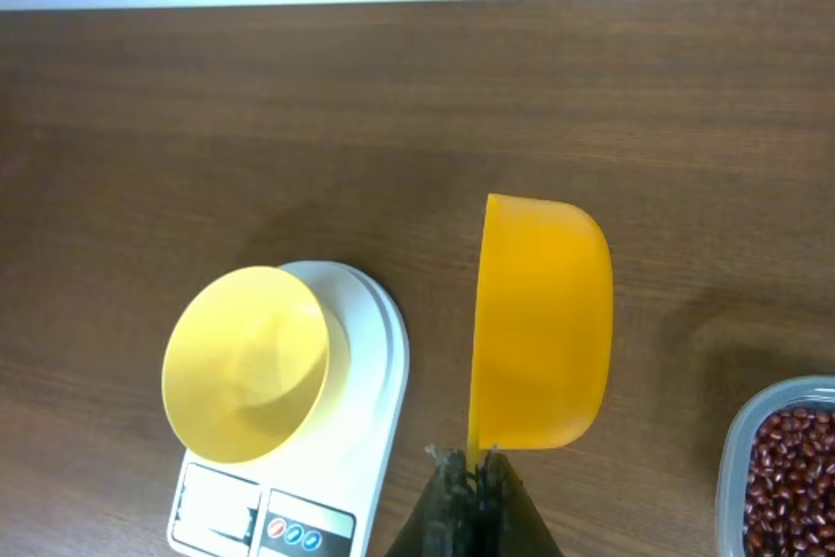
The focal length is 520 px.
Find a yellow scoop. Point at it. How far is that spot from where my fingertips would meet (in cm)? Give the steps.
Where the fingertips would meet: at (480, 478), depth ≈ 9.5 cm
Yellow scoop: at (536, 320), depth ≈ 10.2 cm
Forward = object depth - fingertip depth = 10.2 - 9.5 = 0.7 cm
Right of the fingertips ≈ 1.1 cm
Down from the fingertips ≈ -2.8 cm
Distance = √(forward² + right² + down²) = √(0.7² + 1.1² + (-2.8)²) = 3.1 cm
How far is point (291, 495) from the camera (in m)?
0.345
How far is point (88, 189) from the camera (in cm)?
51.7
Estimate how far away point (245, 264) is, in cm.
43.8
